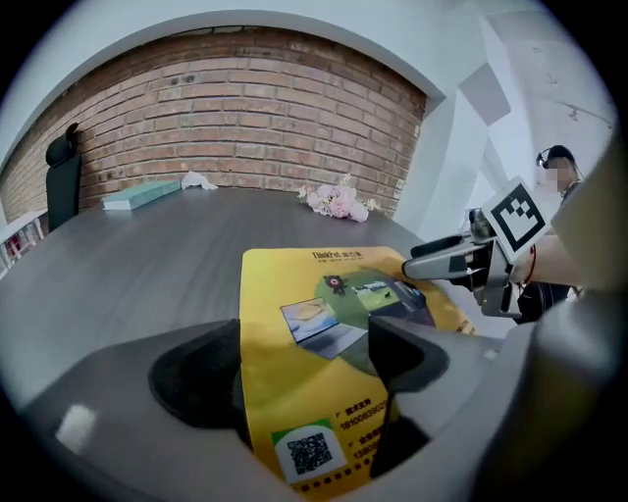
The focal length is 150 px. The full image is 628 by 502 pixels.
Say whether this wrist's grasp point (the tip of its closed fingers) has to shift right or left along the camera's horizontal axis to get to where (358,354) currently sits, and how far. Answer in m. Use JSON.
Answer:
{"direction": "right", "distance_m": 0.031}

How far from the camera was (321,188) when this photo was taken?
1.259ft

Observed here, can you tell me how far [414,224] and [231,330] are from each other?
2.793 ft

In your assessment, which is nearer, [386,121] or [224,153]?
[224,153]

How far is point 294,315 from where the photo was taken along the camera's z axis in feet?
0.428

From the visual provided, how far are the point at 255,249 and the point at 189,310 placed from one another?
4.66 inches

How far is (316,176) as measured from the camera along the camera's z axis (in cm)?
59.6

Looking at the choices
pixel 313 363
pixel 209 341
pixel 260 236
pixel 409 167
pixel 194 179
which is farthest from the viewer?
pixel 409 167

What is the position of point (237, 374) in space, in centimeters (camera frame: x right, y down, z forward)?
(-5.1, 8.7, 7.8)

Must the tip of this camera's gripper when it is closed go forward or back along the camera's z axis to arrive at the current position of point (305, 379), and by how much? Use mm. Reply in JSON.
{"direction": "back", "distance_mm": 26}

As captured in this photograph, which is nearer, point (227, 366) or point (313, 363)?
point (227, 366)

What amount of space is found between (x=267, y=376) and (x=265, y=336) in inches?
1.23

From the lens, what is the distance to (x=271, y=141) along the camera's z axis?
0.480 metres

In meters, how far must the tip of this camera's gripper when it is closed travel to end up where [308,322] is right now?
0.024

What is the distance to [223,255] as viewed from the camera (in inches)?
7.28

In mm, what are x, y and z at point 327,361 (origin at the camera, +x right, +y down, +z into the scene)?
(12, 87, 98)

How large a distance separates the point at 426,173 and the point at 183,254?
3.061ft

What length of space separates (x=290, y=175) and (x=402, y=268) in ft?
1.791

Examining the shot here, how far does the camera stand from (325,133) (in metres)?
0.507

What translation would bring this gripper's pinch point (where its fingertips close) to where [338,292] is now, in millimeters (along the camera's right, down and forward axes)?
(22, -3, 54)

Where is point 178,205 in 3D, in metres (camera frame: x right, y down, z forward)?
(-0.357, -0.116, 0.308)

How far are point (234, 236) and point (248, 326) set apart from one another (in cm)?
16.4

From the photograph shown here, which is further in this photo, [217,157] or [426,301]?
[217,157]

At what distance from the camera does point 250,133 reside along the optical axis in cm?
44.6

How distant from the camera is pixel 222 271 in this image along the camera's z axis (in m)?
0.160

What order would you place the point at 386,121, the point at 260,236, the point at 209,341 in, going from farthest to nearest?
the point at 386,121, the point at 260,236, the point at 209,341

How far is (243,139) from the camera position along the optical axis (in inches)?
17.74
